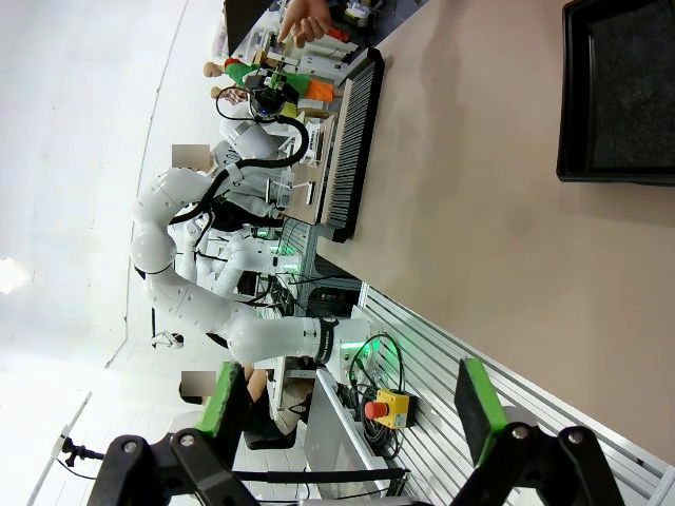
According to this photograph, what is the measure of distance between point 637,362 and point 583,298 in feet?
0.259

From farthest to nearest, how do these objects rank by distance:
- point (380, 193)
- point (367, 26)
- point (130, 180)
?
1. point (130, 180)
2. point (367, 26)
3. point (380, 193)

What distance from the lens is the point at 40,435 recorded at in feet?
8.196

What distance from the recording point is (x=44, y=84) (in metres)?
3.770

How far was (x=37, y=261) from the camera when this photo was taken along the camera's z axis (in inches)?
169.14

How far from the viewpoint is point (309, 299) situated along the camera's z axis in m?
2.171

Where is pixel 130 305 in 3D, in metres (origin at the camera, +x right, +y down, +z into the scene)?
(-3.061, 0.636, 4.954)

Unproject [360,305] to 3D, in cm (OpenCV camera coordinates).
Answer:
(6.5, 13.3, 115.6)

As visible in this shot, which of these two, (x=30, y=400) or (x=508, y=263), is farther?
(x=30, y=400)

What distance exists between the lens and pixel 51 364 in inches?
145.64

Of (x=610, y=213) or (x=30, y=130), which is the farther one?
(x=30, y=130)

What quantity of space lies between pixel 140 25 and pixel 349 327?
214.06 inches

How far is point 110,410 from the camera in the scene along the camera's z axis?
3.349m

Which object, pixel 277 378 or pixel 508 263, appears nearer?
pixel 508 263

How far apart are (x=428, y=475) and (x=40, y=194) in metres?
5.786

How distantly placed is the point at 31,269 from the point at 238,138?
5.445m

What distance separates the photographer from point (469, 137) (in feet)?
1.575

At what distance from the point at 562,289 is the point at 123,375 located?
4986 mm

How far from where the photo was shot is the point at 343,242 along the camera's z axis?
0.951 meters

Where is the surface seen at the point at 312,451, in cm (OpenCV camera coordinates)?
(-9.3, 67.2, 122.4)

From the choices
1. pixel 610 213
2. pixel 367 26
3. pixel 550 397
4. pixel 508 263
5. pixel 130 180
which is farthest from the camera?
pixel 130 180

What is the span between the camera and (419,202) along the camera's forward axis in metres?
0.602

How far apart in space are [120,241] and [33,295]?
1.739m
